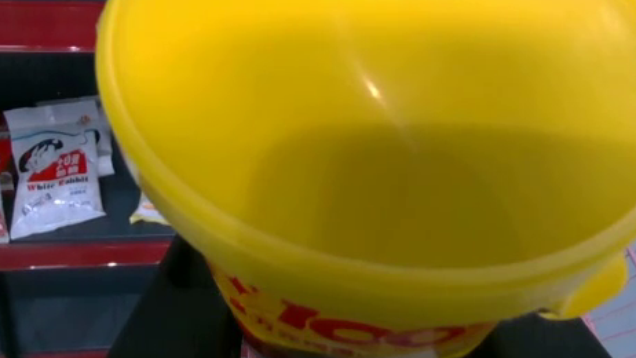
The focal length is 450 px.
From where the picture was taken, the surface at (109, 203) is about 70.2 cm away.
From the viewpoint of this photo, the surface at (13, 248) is 65.3 cm away.
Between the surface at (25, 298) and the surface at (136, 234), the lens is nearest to the surface at (136, 234).
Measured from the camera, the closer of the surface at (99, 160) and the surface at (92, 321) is the surface at (99, 160).
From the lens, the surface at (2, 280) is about 100.7 cm away.
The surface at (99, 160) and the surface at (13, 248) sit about 17.9 cm from each other.
